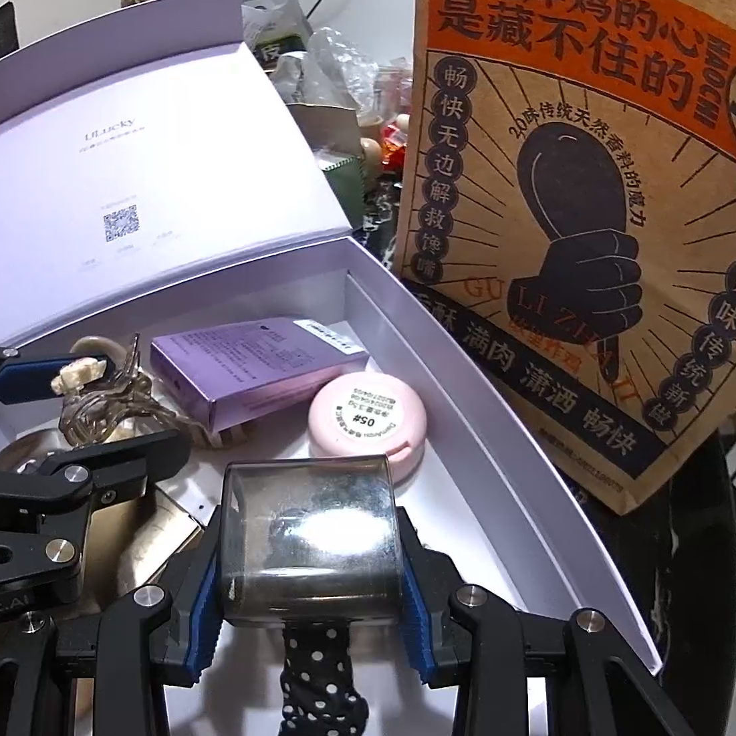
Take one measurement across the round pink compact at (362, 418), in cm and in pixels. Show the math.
Real span ≈ 4.9 cm
Edge pixels: (313, 400), (425, 443)
Span in the image = √((425 − 313)² + (443 − 400)²) = 120 px
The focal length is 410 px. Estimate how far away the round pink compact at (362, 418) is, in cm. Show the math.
Depth = focal length × real span ÷ span in the image = 410 × 4.9 ÷ 120 = 16.7 cm
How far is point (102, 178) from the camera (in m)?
0.185
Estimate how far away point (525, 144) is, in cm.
10.0
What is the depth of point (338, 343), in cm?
19.5
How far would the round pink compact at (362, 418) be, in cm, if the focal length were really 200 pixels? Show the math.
Depth = focal length × real span ÷ span in the image = 200 × 4.9 ÷ 120 = 8.2 cm
